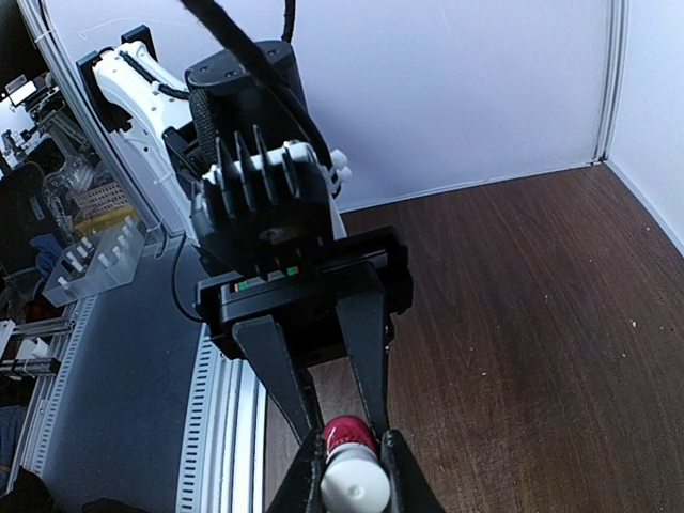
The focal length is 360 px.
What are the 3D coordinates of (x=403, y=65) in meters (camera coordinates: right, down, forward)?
(0.094, -0.315, 0.546)

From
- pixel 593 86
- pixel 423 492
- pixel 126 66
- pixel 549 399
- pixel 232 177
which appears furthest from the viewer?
pixel 593 86

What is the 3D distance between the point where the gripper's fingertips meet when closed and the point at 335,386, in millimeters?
382

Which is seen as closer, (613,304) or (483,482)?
(483,482)

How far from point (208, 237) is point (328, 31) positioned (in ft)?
1.78

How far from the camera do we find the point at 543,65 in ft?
1.78

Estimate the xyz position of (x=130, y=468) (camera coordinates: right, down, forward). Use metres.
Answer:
(-0.321, 0.319, 0.407)

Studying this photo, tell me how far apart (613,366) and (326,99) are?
598 mm

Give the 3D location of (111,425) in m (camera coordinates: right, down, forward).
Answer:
(-0.387, 0.282, 0.462)

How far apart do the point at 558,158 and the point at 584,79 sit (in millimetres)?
187

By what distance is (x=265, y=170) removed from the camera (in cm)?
8.2

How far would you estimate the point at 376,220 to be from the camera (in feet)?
2.15

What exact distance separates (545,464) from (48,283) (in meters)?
1.05

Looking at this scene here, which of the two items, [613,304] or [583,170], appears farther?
[583,170]

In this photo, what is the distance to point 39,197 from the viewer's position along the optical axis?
0.97m

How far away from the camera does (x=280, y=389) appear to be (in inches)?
5.15

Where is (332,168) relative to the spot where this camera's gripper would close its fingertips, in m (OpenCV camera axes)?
(-0.006, -0.084, 0.029)

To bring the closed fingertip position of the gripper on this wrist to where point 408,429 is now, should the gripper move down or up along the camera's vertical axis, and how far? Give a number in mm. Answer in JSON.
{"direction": "down", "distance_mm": 153}

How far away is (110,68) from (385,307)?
37.1 cm

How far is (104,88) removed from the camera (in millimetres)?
304

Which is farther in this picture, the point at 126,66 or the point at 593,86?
the point at 593,86

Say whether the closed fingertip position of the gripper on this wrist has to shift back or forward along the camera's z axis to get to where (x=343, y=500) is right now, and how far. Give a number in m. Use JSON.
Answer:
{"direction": "back", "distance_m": 0.031}

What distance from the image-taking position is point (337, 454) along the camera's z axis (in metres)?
0.08

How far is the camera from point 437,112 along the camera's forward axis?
608 mm

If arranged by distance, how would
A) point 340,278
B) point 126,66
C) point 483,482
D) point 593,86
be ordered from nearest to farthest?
point 340,278 → point 126,66 → point 483,482 → point 593,86

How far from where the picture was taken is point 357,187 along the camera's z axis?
2.283ft

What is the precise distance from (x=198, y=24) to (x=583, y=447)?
2.622 feet
